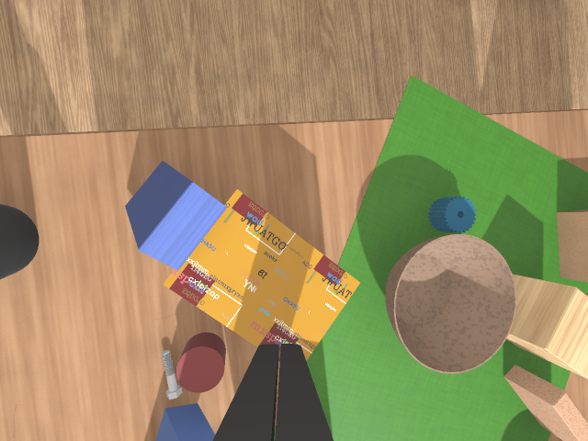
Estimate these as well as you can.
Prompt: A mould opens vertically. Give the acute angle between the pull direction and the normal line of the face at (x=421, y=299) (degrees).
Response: about 0 deg

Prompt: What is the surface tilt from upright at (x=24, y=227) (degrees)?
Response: about 7 deg

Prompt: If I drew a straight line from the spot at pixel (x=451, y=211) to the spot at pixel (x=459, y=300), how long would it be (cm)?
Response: about 7.7 centimeters

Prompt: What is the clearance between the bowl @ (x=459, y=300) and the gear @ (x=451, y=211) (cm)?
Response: about 1.2 centimeters

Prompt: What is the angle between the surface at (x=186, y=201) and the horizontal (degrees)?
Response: about 28 deg

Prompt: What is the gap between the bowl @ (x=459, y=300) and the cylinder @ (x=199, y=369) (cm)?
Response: about 11.9 centimeters

